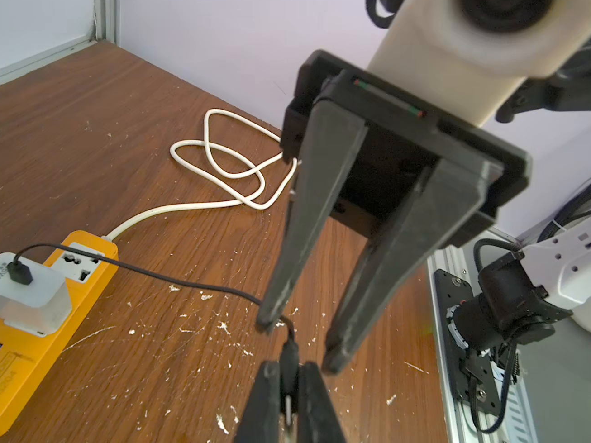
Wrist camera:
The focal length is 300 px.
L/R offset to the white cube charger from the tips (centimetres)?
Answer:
18.0 to the left
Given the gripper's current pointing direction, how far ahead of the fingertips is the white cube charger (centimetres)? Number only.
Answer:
9.9
